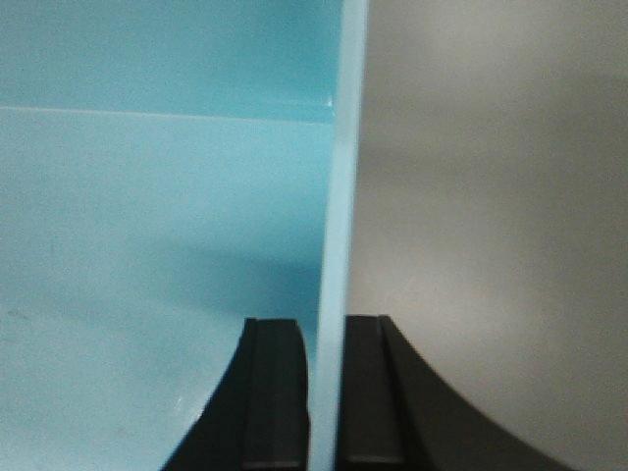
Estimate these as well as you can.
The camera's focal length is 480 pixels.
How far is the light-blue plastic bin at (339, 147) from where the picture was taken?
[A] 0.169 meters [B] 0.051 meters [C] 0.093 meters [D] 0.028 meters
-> [C]
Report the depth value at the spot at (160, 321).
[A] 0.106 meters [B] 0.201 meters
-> [B]
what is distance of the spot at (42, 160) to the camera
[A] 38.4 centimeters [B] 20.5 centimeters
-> [B]
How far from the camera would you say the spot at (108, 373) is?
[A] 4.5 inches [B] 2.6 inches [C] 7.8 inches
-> [C]
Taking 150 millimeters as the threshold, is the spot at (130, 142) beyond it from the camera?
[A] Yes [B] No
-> [A]
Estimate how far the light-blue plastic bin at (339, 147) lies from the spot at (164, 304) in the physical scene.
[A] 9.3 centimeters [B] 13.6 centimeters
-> [B]
